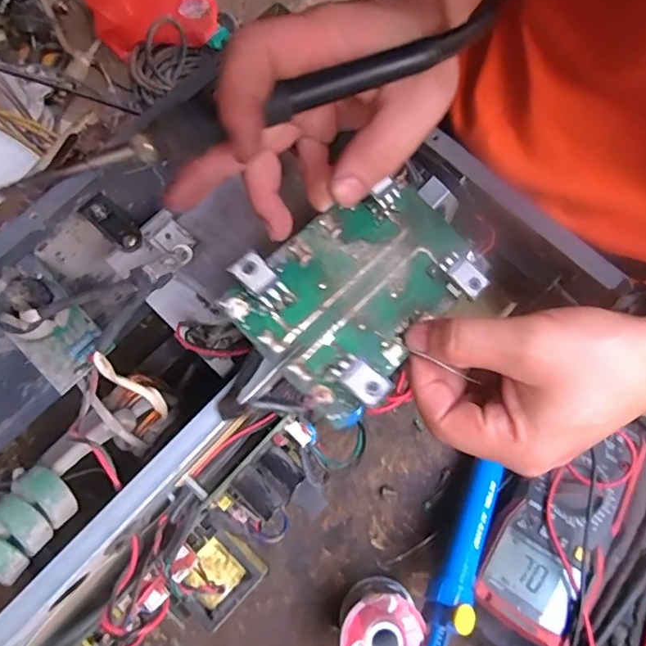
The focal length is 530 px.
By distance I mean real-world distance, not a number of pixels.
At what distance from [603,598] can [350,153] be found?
16.18 inches

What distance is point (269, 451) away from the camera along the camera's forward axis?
0.309 metres

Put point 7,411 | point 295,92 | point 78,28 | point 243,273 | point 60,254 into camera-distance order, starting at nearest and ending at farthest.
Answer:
point 295,92, point 243,273, point 60,254, point 7,411, point 78,28

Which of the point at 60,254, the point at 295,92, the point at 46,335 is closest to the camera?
the point at 295,92

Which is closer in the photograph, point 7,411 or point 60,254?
point 60,254

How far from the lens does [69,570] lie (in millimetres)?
288

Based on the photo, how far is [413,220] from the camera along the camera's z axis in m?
0.295

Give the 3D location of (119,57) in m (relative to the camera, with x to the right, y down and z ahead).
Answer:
(-0.573, -0.753, 1.512)

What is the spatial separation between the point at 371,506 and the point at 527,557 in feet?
0.440

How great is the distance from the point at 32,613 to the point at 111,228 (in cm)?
23.1

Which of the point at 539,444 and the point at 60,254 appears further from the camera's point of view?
the point at 60,254

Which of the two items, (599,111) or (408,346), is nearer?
(408,346)

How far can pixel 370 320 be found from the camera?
0.898 ft

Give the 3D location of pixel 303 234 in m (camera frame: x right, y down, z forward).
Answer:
(-0.010, -0.046, 0.277)

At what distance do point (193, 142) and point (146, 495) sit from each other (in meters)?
0.186

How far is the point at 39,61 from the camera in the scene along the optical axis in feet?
4.736

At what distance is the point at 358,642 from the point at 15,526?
0.804 ft

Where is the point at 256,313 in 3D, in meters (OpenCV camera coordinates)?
(-0.032, -0.005, 0.261)

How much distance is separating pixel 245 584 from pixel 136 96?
4.477 feet

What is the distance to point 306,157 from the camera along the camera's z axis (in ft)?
0.919

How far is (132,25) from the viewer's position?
135.8cm

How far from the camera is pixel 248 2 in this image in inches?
59.92

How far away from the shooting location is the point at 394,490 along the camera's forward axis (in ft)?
1.584
